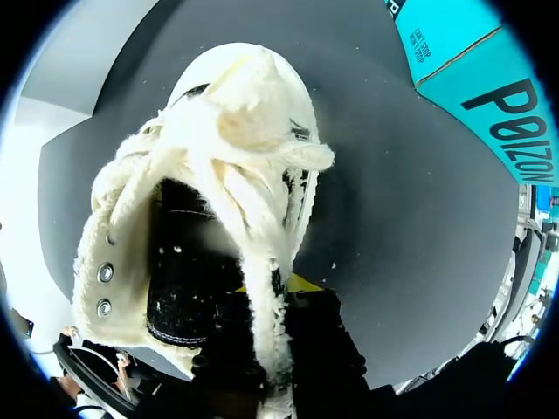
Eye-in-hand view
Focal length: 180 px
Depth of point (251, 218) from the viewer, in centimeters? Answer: It's about 6.3 cm away.
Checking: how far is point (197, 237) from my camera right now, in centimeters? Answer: That's 7.0 cm.
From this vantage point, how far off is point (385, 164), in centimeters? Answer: Point (385, 164) sits about 12.3 cm away.
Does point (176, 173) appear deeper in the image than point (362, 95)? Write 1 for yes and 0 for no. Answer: 0
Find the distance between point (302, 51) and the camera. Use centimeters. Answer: Close to 11.5 cm.
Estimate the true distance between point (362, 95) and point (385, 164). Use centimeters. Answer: Roughly 5.9 cm in a straight line.
